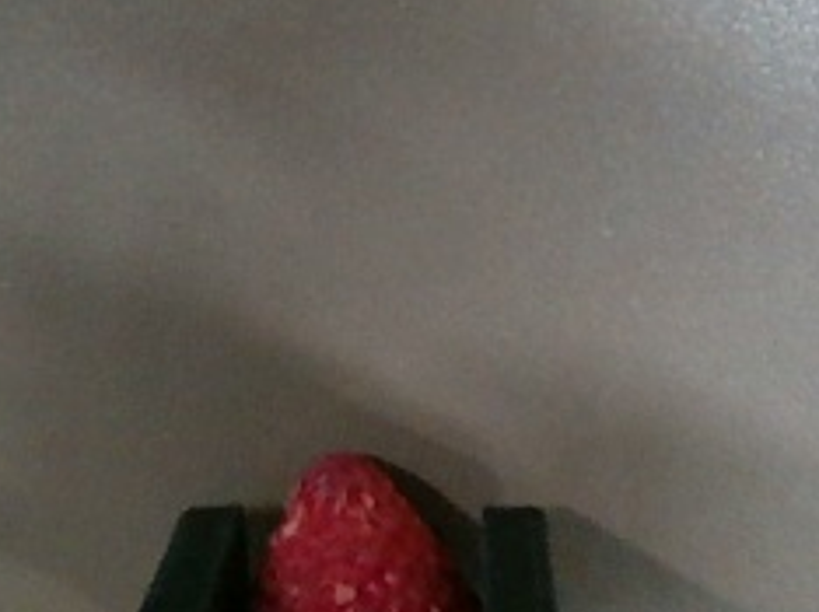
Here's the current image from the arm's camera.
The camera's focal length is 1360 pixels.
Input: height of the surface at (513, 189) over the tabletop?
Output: 0.000 metres
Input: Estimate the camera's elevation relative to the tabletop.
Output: 0.144 metres
